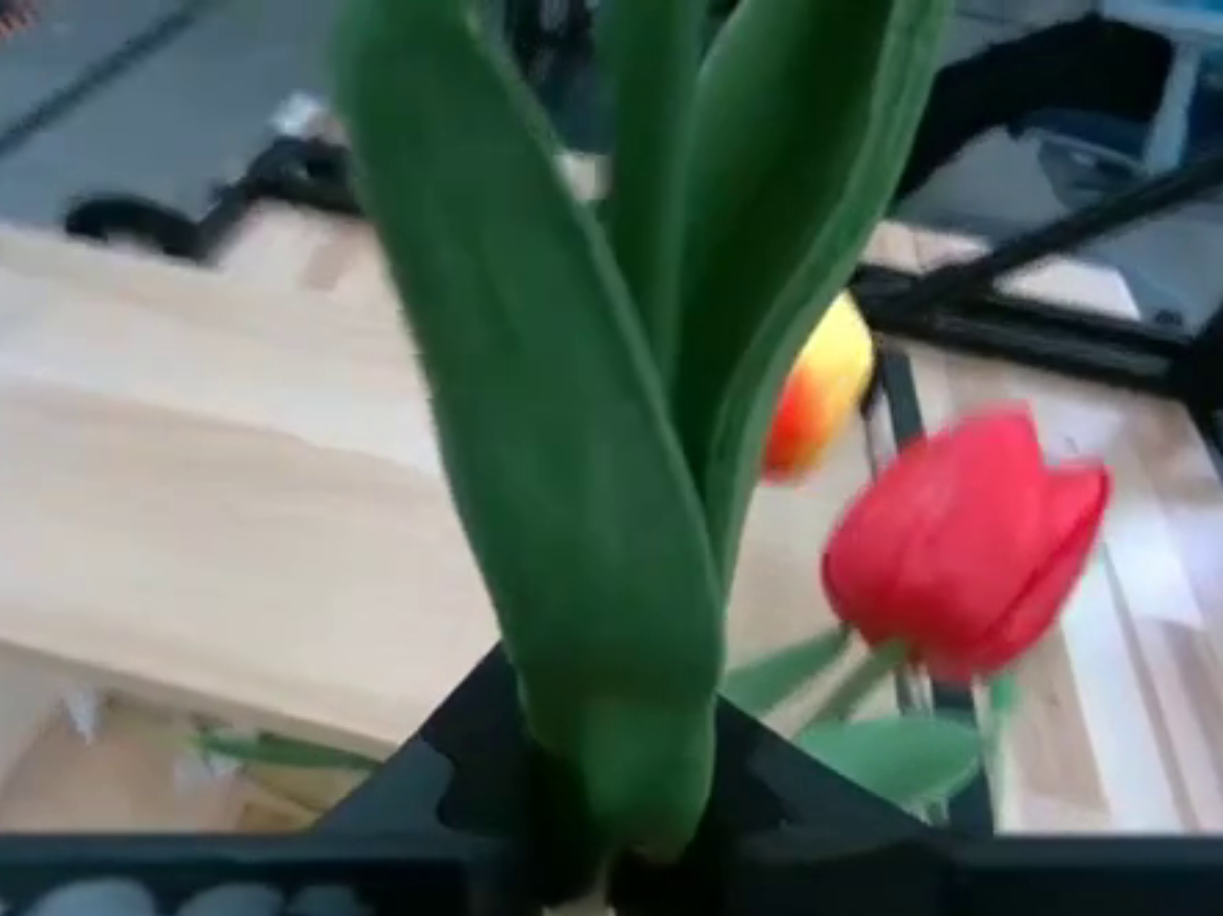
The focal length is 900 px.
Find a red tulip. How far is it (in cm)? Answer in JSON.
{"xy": [955, 557], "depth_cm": 13.5}
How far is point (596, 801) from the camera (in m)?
0.076
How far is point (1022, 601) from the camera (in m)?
0.135
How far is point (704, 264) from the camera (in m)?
0.078
